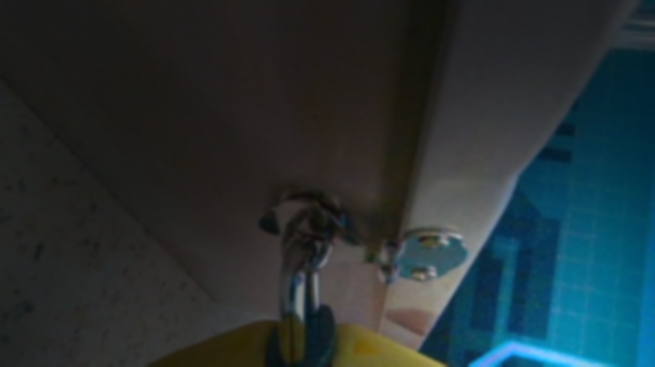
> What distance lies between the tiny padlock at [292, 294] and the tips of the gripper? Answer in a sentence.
I'd put it at 0.9 inches.
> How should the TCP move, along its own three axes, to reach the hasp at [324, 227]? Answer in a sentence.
It needs 0.1 inches to the right, 1.2 inches up and 0.1 inches back.
